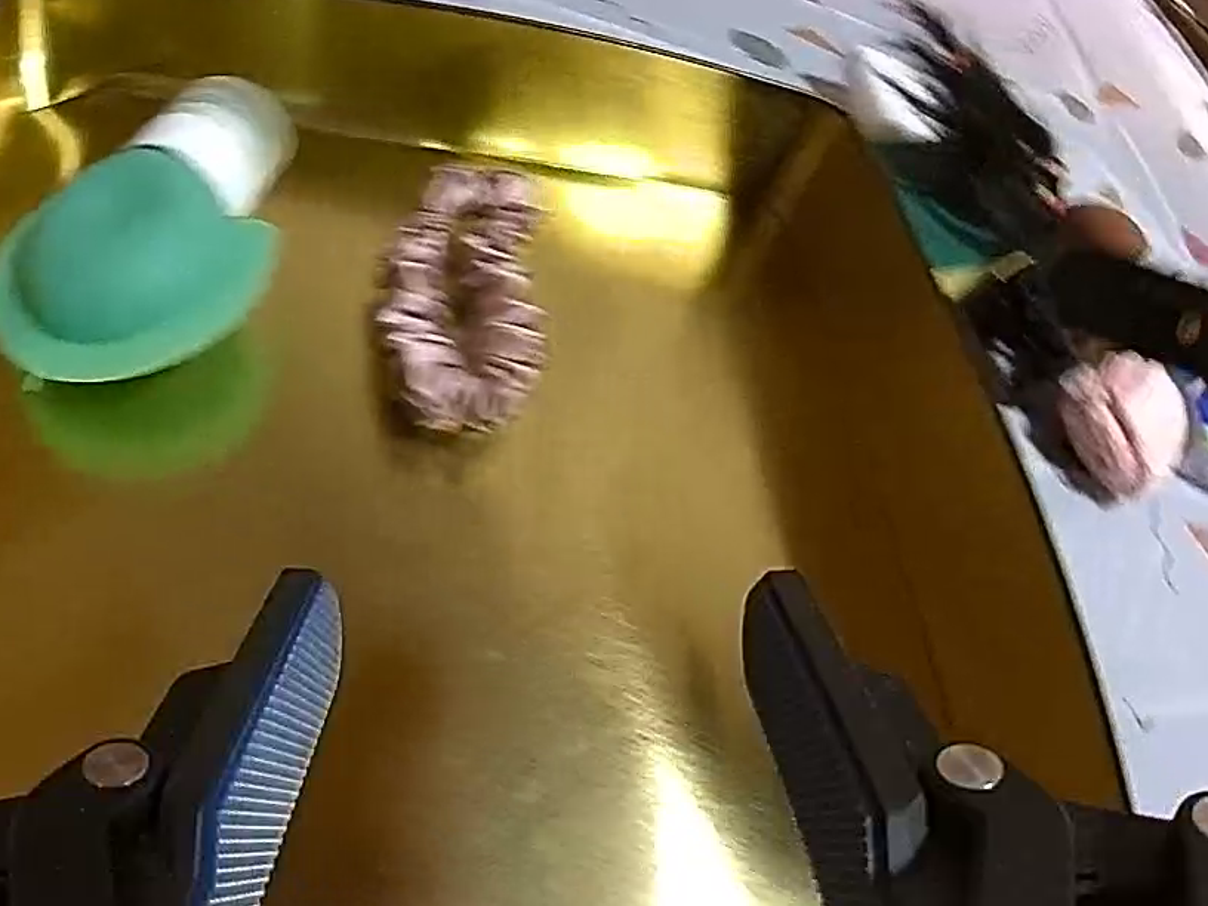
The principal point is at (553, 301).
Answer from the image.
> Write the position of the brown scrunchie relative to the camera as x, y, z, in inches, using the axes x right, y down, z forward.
(-0.7, -0.4, 9.1)
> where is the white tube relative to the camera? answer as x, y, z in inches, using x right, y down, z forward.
(-3.1, -2.0, 8.6)
